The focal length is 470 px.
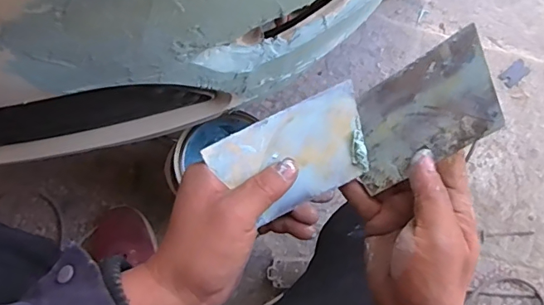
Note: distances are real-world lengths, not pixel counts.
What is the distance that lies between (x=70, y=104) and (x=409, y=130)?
1.144ft

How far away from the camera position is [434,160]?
35.7 cm

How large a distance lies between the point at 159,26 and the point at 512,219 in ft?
2.446

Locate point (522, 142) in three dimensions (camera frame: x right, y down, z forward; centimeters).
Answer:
(46.3, -1.8, 87.2)

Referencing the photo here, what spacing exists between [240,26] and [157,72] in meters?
0.086

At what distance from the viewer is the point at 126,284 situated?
0.334 m

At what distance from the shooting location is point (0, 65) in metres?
0.362

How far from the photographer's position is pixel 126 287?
33.2 centimetres

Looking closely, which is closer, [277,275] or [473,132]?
[473,132]

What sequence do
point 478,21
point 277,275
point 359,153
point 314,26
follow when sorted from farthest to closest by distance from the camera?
point 478,21, point 277,275, point 314,26, point 359,153

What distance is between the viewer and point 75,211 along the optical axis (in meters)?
0.874

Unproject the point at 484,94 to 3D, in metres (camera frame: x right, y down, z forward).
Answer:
(0.151, -0.041, 0.336)

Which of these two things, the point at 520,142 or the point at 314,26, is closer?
the point at 314,26

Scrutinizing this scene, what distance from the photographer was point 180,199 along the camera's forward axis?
34.7 centimetres

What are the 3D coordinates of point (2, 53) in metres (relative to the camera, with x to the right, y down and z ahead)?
(-0.199, -0.073, 0.348)

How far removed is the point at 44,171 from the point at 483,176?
32.11 inches

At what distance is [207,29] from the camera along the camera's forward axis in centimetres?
39.9

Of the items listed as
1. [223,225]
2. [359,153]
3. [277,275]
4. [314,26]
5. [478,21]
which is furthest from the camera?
[478,21]

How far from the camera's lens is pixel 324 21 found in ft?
1.663

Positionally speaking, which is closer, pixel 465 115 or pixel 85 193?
pixel 465 115

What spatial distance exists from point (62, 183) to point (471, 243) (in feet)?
2.503

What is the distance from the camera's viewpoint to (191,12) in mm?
369

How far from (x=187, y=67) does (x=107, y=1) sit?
0.127 m
